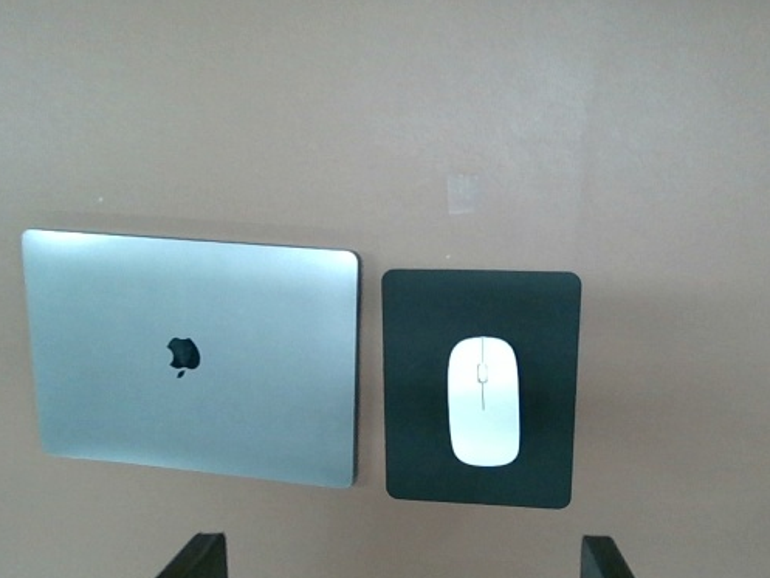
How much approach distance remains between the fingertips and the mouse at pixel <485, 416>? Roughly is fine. 33 centimetres
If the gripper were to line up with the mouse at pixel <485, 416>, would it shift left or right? Right
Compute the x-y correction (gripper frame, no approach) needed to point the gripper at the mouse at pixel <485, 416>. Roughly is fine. Right 5 centimetres, then down 5 centimetres
